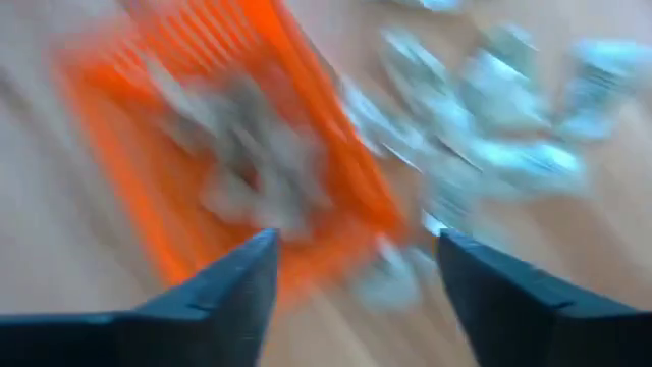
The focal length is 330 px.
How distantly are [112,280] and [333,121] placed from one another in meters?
0.178

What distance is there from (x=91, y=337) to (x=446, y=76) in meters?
0.212

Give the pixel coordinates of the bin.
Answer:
(229,152)

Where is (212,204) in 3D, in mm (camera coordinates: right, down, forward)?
(-75, 12, 208)

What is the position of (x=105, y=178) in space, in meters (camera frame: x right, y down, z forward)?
(-0.150, -0.004, 0.217)

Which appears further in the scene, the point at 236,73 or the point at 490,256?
the point at 236,73

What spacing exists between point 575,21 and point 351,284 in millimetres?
215

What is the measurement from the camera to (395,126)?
0.670ft

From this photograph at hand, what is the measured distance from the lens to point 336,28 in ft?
0.691

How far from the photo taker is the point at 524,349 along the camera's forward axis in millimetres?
67

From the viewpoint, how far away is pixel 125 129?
19.0cm

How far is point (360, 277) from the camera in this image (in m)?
0.208

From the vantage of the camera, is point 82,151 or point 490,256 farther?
point 82,151

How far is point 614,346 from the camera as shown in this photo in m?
0.048

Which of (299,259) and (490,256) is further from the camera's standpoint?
(299,259)

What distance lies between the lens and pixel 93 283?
0.217 metres

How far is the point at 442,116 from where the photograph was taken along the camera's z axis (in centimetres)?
20.2

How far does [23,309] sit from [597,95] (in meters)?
0.392
